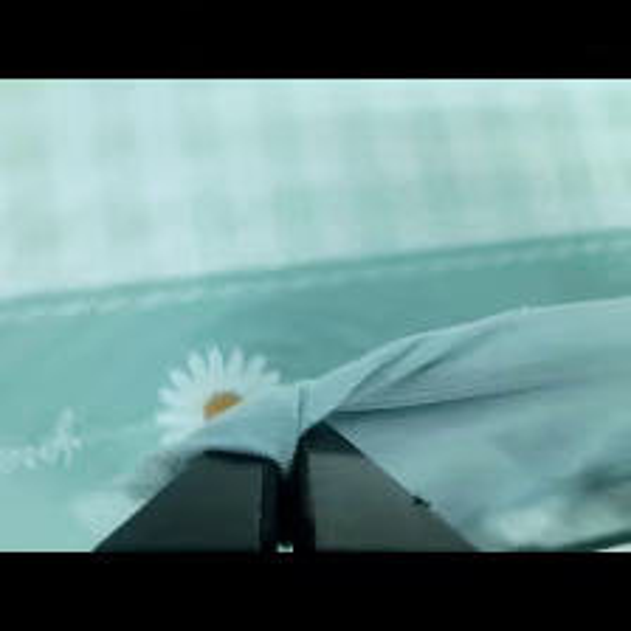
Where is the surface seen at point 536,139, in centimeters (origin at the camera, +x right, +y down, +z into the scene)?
(25.1, -19.4, 69.9)

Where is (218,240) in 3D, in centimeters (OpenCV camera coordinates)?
(-6.9, -7.8, 61.3)

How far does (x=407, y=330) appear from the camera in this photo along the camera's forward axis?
24.90 inches

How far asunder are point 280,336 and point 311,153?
0.183 m

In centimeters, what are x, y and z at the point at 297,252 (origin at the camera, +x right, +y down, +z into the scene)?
(0.3, -6.9, 62.7)

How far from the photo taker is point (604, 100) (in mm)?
724

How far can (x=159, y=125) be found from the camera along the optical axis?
622 millimetres

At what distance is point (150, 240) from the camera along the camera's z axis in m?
0.599

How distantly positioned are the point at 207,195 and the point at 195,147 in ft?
0.156

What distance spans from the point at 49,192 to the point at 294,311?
0.781 feet

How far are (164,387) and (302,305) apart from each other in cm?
14.4

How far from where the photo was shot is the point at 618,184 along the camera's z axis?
0.706m

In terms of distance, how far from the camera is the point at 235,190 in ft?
2.053

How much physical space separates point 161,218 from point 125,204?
0.034 metres

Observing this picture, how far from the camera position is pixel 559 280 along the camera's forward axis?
2.205 feet

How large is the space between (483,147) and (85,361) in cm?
43.9

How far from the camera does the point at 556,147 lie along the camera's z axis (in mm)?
701

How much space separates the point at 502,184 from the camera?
2.235 feet
